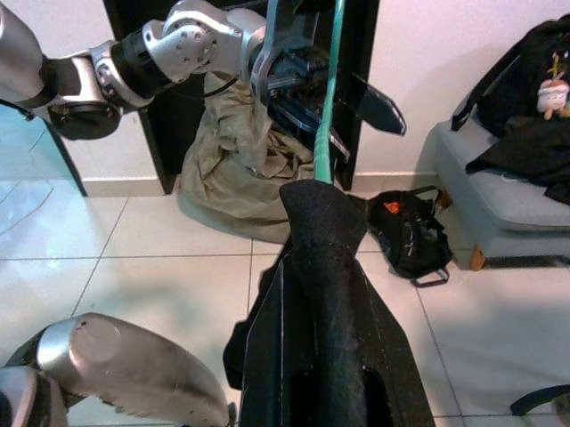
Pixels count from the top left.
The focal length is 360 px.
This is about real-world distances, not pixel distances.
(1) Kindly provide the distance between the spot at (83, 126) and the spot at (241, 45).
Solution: A string stretched from the spot at (83, 126) to the spot at (241, 45) would measure 17.4cm.
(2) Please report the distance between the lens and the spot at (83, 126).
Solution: Looking through the camera, the spot at (83, 126) is about 35.2cm away.
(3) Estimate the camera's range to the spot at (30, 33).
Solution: From the viewpoint of this photo, the spot at (30, 33) is 29.3cm away.
